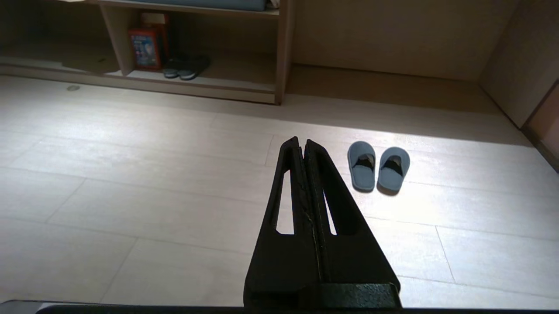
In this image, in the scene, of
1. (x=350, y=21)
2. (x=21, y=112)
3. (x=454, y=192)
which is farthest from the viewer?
(x=350, y=21)

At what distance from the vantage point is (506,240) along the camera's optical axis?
892 millimetres

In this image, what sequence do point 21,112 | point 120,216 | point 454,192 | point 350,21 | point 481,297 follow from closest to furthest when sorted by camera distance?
point 481,297 → point 120,216 → point 454,192 → point 21,112 → point 350,21

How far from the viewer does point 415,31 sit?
161.2cm

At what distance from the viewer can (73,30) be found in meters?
1.838

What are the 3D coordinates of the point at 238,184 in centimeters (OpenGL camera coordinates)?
(-15.4, -10.2, -102.3)

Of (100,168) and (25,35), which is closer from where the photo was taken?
(100,168)

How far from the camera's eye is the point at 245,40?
174.2cm

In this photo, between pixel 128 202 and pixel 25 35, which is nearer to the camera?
pixel 128 202

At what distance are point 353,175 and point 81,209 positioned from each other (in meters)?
0.943

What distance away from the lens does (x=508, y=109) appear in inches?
56.63

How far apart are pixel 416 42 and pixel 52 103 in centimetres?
196.9

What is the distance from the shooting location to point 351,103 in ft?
4.889

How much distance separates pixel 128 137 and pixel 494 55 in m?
1.968

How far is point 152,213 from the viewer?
0.902 meters

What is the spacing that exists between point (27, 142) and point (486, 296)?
1.682 metres

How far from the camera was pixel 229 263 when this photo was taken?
790mm

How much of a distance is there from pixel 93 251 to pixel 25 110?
961 mm

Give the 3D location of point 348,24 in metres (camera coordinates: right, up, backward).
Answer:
(0.395, 0.771, -1.640)

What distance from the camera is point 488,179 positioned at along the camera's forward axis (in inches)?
43.18

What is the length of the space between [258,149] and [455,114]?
1.042m

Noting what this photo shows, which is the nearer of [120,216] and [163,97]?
[120,216]

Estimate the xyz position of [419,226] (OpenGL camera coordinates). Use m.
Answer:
(0.452, -0.229, -0.918)
